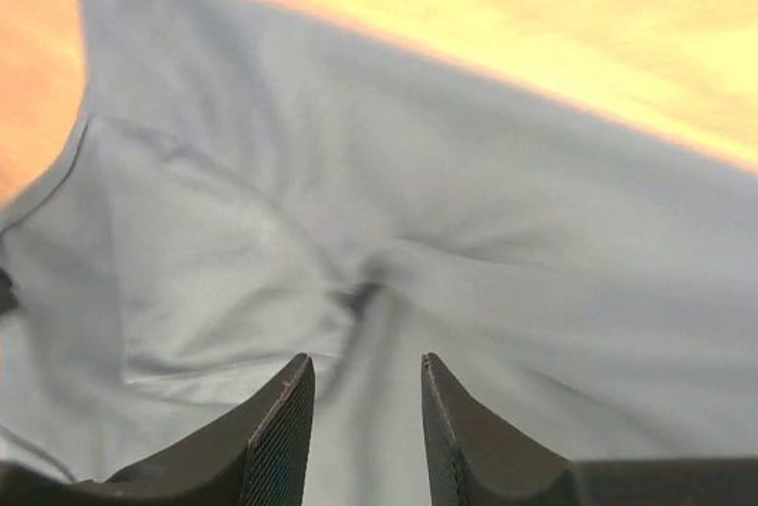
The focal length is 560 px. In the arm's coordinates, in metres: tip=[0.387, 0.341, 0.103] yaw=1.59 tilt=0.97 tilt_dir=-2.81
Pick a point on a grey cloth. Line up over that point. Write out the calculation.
Grey cloth: pixel (630, 293)
Where the gripper would land: (458, 347)
Error right in the picture ≈ 0.065 m
Error up in the picture ≈ 0.021 m
Picture right, in the arm's axes = (cos(yaw), sin(yaw)) = (cos(1.59), sin(1.59)) = (-0.019, 1.000)
Picture up, in the arm's axes = (-sin(yaw), cos(yaw)) = (-1.000, -0.019)
Move = error right × picture right + error up × picture up = 0.065 × (-0.019, 1.000) + 0.021 × (-1.000, -0.019) = (-0.022, 0.065) m
Target = tip + move = (0.387, 0.341) + (-0.022, 0.065) = (0.365, 0.406) m
Distance to move = √((-0.022)² + 0.065²) = 0.069 m
Lined up before the move (within 0.02 m)? 0.069 ≥ 0.02, so no
